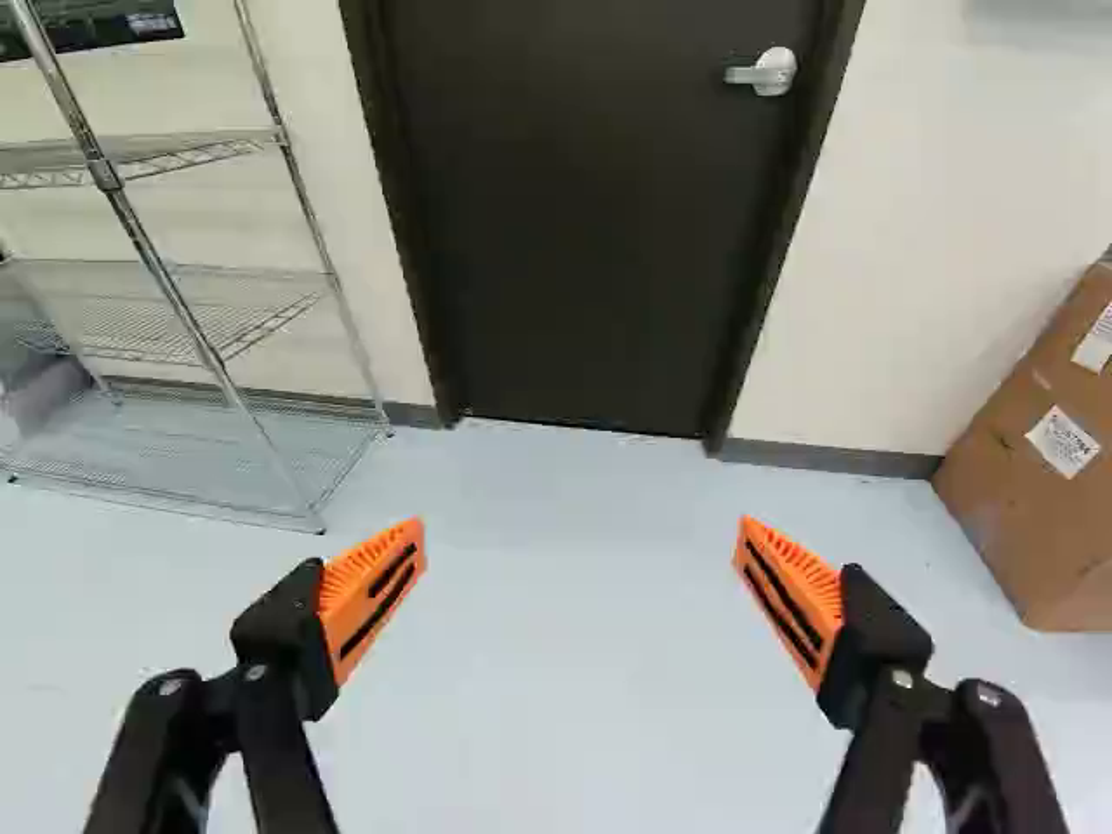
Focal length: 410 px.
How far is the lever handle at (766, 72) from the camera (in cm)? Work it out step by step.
True span ≈ 13.3 cm
Endpoints: (725, 72), (796, 72)
Apparent span = 796 − 725 = 71 px
Distance = focal length × true span ÷ apparent span = 410 × 13.3 ÷ 71 = 76.8 cm
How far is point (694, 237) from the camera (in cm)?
102.3
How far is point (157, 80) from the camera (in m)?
0.88
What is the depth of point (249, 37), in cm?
73.5
